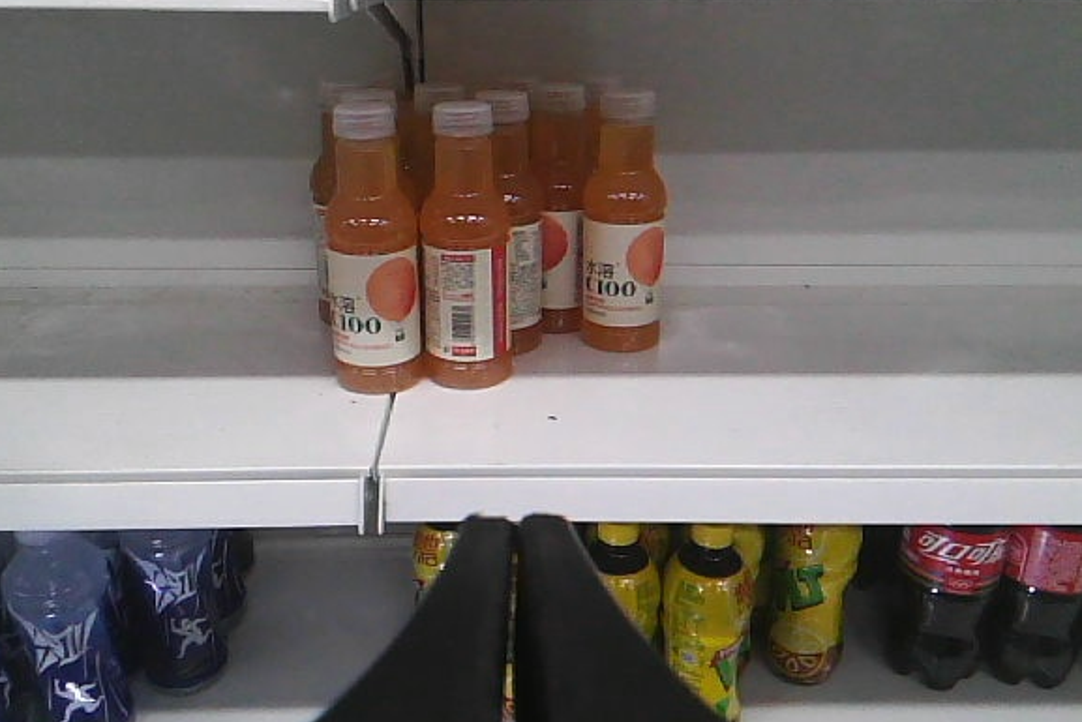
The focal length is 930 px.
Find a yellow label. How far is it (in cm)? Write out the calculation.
Position in the image: (814, 557)
Endpoints: (775, 593), (842, 606)
Apparent size = √((842 − 775)² + (606 − 593)²) = 68 px
True size ≈ 5.6 cm
Depth = focal length × true size / apparent size = 930 × 5.6 / 68 = 76.6 cm
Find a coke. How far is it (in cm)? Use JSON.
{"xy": [949, 563], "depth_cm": 74.7}
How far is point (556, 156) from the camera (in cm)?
71.6
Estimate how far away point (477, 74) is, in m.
0.815
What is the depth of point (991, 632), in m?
0.797
